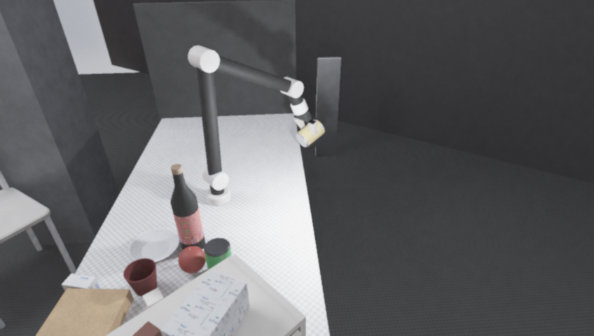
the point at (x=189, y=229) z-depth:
1091 mm
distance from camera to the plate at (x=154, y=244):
1174 mm
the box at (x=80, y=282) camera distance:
1003 mm
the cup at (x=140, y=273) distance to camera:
1040 mm
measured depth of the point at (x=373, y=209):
2532 mm
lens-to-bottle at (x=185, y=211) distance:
1054 mm
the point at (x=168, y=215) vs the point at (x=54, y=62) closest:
The point at (x=168, y=215)
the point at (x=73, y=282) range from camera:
1003 mm
